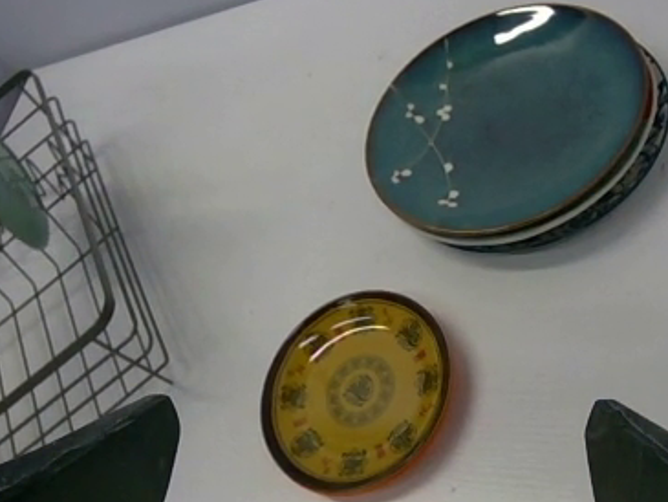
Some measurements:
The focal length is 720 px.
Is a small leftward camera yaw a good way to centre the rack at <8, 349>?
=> yes
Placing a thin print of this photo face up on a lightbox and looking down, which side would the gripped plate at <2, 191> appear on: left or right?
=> left
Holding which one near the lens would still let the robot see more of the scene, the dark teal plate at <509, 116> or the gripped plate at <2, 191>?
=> the gripped plate
